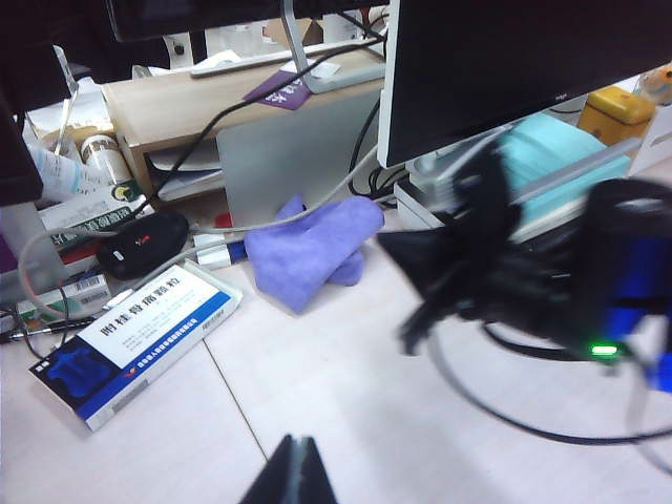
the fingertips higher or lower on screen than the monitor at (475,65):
lower
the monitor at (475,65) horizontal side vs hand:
right
